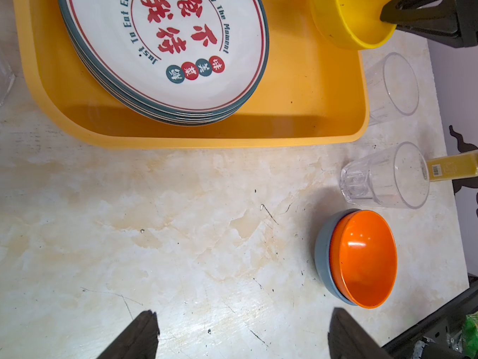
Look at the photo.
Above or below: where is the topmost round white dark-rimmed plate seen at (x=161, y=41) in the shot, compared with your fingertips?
above

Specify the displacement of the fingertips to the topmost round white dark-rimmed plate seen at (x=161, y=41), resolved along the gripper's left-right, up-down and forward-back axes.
left by 75 millimetres; up by 104 millimetres; forward by 214 millimetres

